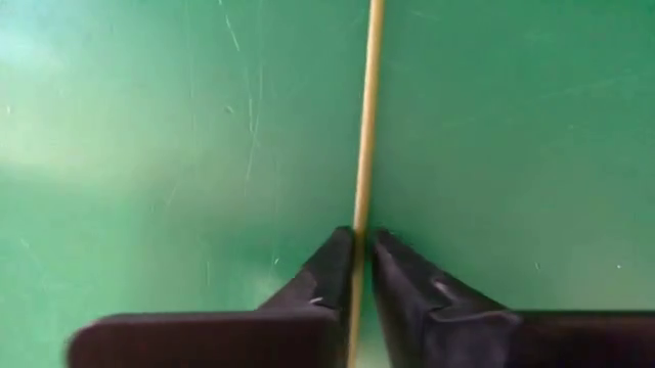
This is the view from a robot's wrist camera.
Prompt: please estimate depth for the flower stem located at x=364, y=123
No need to be exact. Use a full sentence.
Response: The picture puts the flower stem located at x=364, y=123 at a depth of 11 cm.

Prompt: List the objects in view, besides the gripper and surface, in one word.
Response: Stick

Prompt: Estimate the camera's range to the spot at x=238, y=215. No need to be exact. Use a full sentence.
Response: From where the picture was taken, the spot at x=238, y=215 is about 11 cm away.

Prompt: Quick one: depth of the spot at x=385, y=174? No need to be exact. Use a full sentence.
Response: In camera coordinates, the spot at x=385, y=174 has a depth of 11 cm.

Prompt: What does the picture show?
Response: A thin, pale tan stick-like object runs between two dark gripper jaws over a scratched green surface.

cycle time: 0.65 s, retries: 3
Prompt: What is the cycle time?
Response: The cycle time is 0.65 s.

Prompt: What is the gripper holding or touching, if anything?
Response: A thin, pale tan stick-like object is between its jaws.

Prompt: What is the distance between the camera and the spot at x=415, y=270? No need to be exact. Use a full sentence.
Response: The spot at x=415, y=270 appears at a camera distance of 7 cm.

